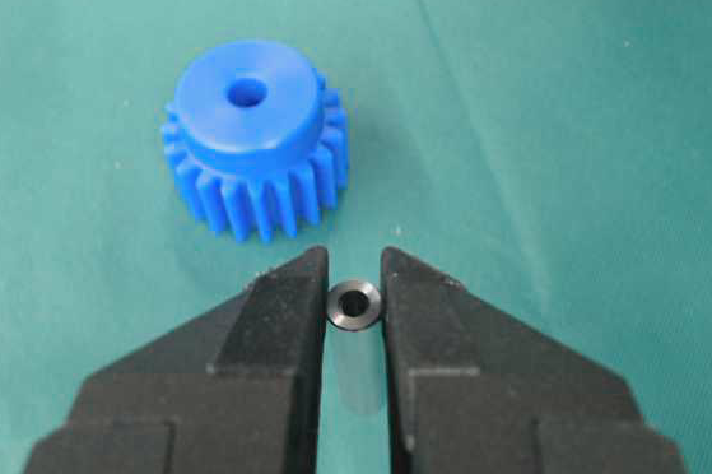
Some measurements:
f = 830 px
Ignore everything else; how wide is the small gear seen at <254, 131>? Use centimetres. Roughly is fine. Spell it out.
Six centimetres.
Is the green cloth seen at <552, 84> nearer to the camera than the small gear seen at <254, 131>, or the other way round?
The small gear.
